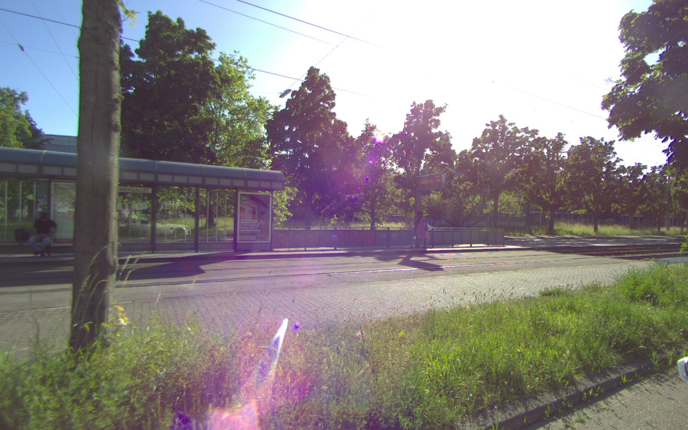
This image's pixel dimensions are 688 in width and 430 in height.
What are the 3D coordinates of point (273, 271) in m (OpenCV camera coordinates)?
(-1.79, 1.37, 9.20)

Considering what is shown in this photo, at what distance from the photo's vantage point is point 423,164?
3567 centimetres

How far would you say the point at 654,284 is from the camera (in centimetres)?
634

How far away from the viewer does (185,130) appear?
907 inches

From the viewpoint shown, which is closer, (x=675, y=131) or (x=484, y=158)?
(x=675, y=131)

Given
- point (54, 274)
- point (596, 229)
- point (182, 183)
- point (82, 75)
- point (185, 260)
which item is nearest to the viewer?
point (82, 75)

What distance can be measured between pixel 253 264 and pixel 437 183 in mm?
9848

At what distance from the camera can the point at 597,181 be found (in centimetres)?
5362

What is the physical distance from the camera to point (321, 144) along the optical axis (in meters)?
27.0

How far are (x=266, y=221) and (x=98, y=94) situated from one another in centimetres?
1194

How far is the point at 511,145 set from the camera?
40.4 m

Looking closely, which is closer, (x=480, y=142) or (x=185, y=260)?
(x=185, y=260)

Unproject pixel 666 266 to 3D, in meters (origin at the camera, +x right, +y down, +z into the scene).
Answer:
(6.64, 1.03, 7.46)

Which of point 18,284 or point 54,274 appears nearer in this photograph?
point 18,284

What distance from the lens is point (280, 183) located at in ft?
43.0

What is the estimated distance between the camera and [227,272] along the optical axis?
8678mm

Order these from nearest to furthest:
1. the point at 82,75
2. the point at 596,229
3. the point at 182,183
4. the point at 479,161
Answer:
the point at 82,75
the point at 182,183
the point at 479,161
the point at 596,229

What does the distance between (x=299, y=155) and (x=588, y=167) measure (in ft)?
116

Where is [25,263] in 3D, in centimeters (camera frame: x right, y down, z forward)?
(-806, 118, 918)

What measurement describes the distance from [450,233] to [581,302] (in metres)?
14.1

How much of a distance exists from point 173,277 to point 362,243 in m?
9.66

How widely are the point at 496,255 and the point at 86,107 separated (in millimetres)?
14726

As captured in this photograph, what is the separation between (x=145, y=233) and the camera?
23051 millimetres
